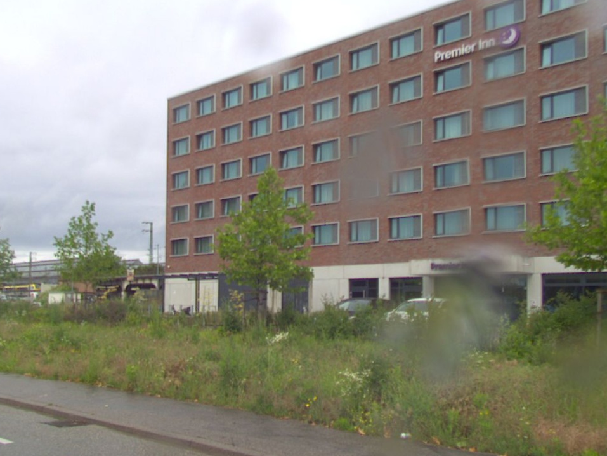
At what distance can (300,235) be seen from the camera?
20459mm

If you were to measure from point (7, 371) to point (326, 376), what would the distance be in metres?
7.06

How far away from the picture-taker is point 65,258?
25.8 m

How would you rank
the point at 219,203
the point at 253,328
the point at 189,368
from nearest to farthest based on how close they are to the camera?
the point at 189,368 → the point at 253,328 → the point at 219,203

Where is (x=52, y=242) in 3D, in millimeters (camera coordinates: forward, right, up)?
(25970, -10638, -588)

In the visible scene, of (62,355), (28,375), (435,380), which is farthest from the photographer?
(62,355)

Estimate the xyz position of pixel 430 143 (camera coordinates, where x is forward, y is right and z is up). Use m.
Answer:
(42.49, 8.08, 5.25)

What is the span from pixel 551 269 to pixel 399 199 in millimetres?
10689

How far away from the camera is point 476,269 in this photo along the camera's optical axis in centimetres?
3704

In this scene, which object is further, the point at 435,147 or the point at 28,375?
the point at 435,147

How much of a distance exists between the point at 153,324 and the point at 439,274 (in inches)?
952

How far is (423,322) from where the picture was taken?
17041 mm

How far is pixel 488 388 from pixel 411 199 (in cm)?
3466

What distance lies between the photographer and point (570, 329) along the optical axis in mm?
14661

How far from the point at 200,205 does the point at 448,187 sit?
2372cm

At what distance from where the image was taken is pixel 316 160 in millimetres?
47961

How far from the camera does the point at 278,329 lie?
20.3 meters

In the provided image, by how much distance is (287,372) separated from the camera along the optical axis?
32.6 ft

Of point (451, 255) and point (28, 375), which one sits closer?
point (28, 375)

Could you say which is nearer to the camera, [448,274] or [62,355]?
[62,355]

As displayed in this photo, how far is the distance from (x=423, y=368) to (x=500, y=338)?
797cm

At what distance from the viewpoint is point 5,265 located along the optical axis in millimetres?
31720

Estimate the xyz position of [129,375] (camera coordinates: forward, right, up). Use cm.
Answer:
(1017, -290, -238)
